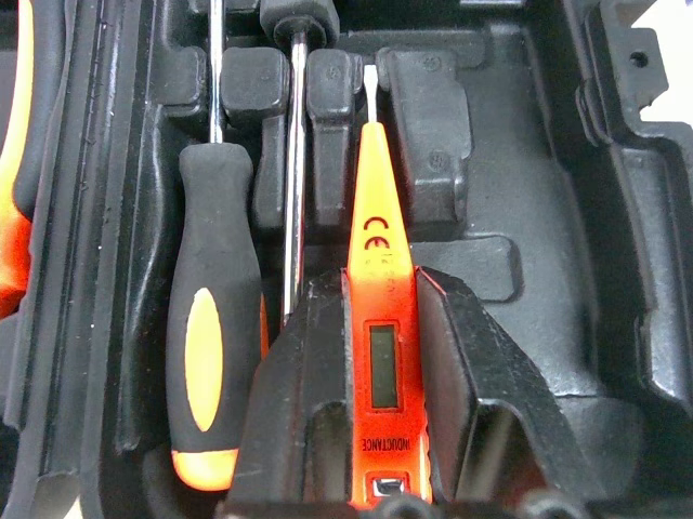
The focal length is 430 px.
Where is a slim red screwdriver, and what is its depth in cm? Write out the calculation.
Pixel: (377, 325)
Opposite edges: (348, 286), (415, 285)
Apparent size = √((415 − 348)² + (286 − 285)²) = 67 px
True size ≈ 1.5 cm
Depth = focal length × true size / apparent size = 430 × 1.5 / 67 = 9.6 cm
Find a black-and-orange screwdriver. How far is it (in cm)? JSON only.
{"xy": [211, 356], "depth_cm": 9.5}
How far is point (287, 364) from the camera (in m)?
0.067
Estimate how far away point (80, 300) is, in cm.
9.6
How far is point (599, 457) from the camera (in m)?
0.106
